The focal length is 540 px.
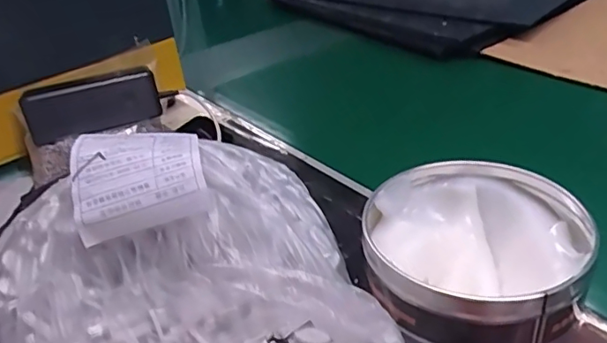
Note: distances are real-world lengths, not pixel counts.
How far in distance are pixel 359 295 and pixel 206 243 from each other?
85mm

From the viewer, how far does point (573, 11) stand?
2.982ft

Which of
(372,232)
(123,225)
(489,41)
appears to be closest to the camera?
(123,225)

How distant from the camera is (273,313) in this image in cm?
31.0

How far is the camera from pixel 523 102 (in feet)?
2.63

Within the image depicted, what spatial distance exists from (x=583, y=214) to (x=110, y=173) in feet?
0.89

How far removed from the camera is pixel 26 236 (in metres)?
0.34

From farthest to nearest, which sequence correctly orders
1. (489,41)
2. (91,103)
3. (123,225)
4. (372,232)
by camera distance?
(489,41)
(91,103)
(372,232)
(123,225)

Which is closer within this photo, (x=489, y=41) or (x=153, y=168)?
(x=153, y=168)

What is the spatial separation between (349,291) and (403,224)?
0.09m

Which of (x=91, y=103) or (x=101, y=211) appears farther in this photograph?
(x=91, y=103)

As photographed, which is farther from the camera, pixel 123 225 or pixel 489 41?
pixel 489 41

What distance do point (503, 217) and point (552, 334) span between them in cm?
9.4

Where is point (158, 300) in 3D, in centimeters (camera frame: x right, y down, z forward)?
(-7.8, 6.9, 29.0)

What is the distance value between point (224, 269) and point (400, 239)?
11.8cm

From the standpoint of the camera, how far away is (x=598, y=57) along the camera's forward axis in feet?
2.44

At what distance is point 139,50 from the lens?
25.26 inches

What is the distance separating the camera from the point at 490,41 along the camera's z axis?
2.634ft

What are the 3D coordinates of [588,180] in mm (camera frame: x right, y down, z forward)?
(406, 13, 770)

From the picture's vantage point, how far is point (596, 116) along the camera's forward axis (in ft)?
2.32

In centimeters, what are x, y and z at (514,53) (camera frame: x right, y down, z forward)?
(30.7, -17.1, 78.6)

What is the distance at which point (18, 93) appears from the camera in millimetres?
567

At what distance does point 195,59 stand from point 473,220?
705mm
